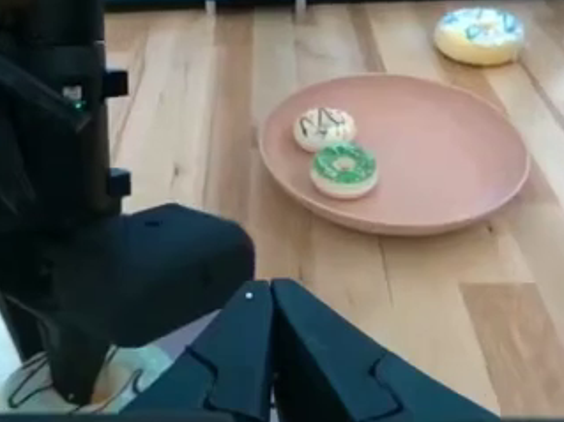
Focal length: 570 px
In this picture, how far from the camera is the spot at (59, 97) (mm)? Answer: That's 186 millimetres.
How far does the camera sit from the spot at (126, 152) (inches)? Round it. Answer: Approximately 19 inches.
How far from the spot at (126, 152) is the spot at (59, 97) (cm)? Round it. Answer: About 29 centimetres.
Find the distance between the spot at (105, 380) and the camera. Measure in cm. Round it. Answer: I'd say 27 centimetres.
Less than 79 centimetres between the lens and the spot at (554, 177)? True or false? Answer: True
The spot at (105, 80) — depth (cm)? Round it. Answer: 21 centimetres.
